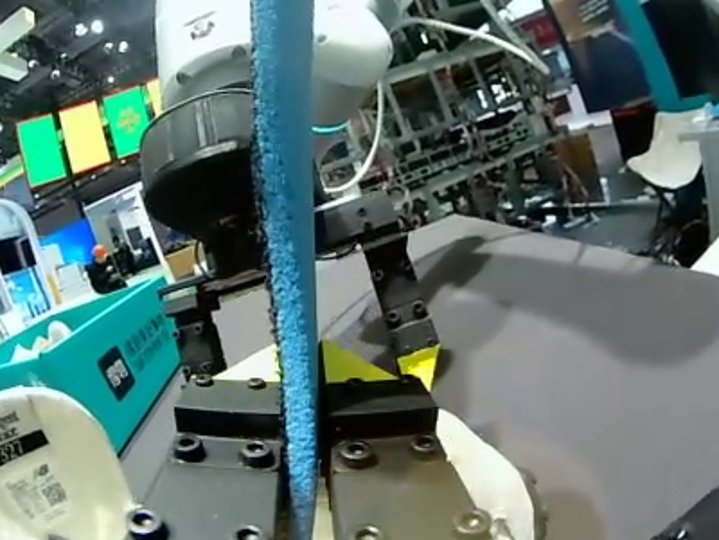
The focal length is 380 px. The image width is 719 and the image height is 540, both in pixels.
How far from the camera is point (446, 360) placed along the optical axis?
356 millimetres

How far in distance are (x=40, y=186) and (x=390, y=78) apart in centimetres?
672.1

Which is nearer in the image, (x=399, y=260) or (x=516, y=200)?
(x=399, y=260)

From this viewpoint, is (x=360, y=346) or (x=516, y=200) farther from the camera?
(x=516, y=200)

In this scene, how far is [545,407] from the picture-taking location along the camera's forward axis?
0.238 metres

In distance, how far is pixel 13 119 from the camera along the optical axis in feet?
15.417

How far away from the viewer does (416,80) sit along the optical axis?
2193mm

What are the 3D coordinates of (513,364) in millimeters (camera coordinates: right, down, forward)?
(133, 85, 305)

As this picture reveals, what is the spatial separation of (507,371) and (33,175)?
306.96 inches

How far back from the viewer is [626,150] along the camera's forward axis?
3000 mm

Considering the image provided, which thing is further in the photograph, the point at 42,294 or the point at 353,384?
the point at 42,294

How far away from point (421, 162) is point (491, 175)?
1.694 feet

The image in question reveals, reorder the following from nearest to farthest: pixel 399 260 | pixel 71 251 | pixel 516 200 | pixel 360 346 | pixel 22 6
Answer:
pixel 399 260 < pixel 360 346 < pixel 516 200 < pixel 22 6 < pixel 71 251

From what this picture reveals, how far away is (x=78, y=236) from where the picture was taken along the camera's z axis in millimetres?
5356

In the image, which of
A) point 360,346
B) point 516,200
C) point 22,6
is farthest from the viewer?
point 22,6

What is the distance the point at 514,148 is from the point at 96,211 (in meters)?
6.556

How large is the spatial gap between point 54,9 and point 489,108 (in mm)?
6252

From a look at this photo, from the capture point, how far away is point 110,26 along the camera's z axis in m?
4.491

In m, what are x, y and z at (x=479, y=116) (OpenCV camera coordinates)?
(0.835, -1.008, 2.349)

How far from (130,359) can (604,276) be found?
57.3 cm

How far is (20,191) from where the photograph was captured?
4979 mm

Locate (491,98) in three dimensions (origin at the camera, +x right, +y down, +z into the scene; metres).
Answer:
(0.961, -1.163, 2.373)

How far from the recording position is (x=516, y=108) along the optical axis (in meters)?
2.446
